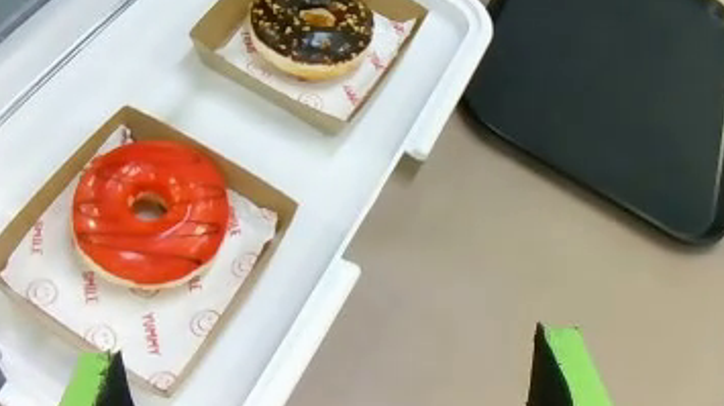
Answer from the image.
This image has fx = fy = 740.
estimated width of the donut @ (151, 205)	91 mm
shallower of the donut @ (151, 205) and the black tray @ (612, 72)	the donut
